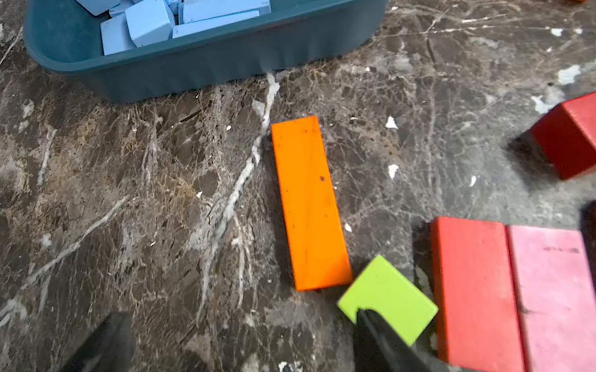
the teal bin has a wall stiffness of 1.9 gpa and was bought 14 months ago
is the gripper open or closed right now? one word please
open

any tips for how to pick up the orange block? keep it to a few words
grip it across its narrow sides

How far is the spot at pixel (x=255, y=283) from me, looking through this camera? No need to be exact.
20 centimeters.

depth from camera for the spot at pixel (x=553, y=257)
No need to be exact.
18 centimeters.

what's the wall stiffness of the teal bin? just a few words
1.9 gpa

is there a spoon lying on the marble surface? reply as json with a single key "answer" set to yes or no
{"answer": "no"}

